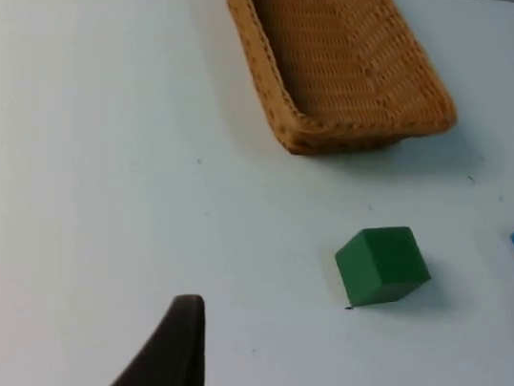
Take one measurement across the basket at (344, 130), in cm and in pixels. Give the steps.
Physical span ≈ 18.6 cm
Opposite edges: (246, 59), (397, 8)
Apparent span = sqrt((397 - 246)^2 + (59 - 8)^2) = 159 px
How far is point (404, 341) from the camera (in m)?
0.497
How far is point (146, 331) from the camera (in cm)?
43.0
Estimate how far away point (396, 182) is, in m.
0.604
